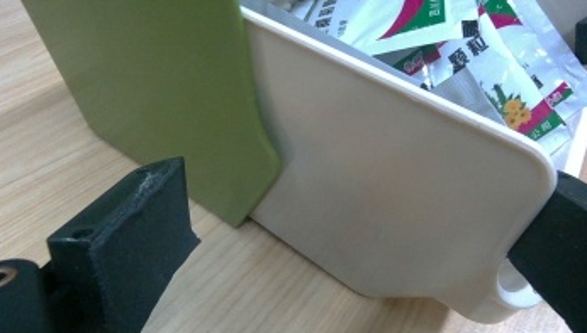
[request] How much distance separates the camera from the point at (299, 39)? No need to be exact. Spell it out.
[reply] Eight centimetres
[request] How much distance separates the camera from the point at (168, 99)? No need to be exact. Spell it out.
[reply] Fourteen centimetres
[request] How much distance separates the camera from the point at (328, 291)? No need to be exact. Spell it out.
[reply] Seventeen centimetres
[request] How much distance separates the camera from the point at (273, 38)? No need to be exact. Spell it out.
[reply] Nine centimetres
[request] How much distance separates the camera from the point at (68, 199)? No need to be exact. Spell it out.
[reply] Twenty centimetres
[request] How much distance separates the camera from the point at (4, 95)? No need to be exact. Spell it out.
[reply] Twenty-six centimetres
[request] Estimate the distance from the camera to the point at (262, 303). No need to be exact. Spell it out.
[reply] Sixteen centimetres
